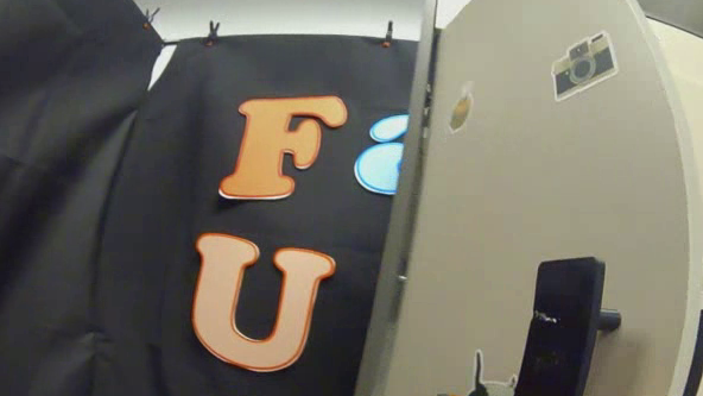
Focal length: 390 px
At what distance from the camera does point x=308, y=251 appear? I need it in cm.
75.1 centimetres
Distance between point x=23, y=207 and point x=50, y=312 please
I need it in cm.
24.7 centimetres
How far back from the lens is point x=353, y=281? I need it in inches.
28.8 inches
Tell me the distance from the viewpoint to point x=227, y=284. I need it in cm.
73.4 centimetres
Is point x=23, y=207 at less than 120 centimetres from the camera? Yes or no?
Yes
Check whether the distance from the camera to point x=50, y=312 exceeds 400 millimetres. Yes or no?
Yes
